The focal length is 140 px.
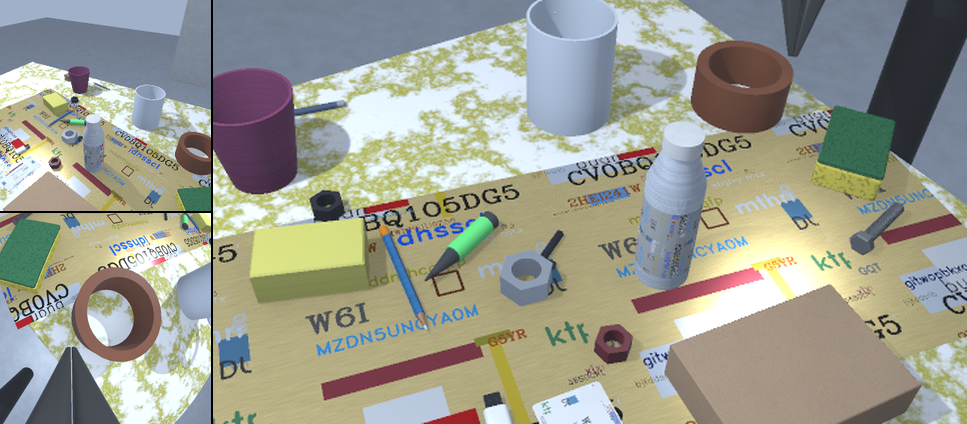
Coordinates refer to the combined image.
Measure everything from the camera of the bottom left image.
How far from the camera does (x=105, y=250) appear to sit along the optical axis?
0.200 metres

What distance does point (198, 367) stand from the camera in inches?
9.51

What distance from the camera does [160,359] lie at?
211 mm

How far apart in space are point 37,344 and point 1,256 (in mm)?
784

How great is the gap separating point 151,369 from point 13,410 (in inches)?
40.27

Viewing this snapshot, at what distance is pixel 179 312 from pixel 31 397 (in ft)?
3.160

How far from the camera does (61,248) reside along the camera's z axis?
0.180 meters

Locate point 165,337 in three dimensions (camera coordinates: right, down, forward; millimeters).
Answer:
(98, 30, 217)

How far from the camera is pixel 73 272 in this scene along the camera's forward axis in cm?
18.1

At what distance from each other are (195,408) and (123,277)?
1853mm

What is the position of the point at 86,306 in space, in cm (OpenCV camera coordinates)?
(-1.8, -1.1, 13.3)

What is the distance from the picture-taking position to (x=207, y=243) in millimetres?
311

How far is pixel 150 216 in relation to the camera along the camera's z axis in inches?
9.68

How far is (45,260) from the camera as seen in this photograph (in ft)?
0.469

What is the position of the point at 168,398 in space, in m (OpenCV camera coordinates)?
(0.121, 0.138, 0.213)

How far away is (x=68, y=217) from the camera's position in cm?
18.9
